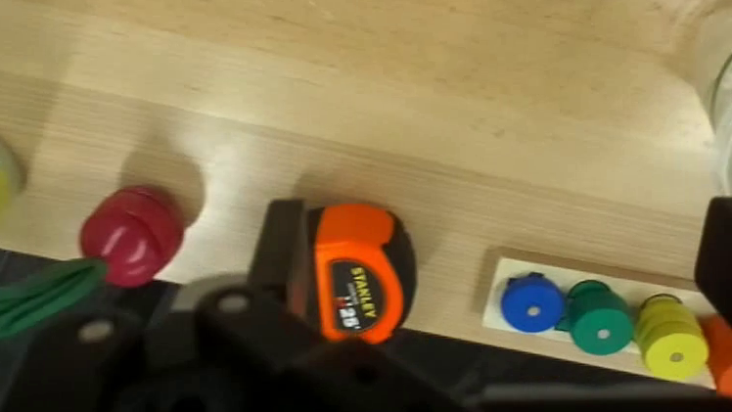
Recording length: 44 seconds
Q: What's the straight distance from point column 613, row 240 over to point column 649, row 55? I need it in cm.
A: 10.9 cm.
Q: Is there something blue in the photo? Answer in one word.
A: Yes
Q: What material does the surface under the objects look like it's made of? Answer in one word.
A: Wood
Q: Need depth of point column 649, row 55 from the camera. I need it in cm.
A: 35.8 cm.
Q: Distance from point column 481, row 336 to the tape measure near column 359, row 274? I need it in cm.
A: 11.5 cm.
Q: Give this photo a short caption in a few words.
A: Gripper above assorted household objects
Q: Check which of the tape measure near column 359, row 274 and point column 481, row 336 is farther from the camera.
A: Point column 481, row 336.
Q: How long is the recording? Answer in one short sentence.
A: The recording is 44 seconds long.
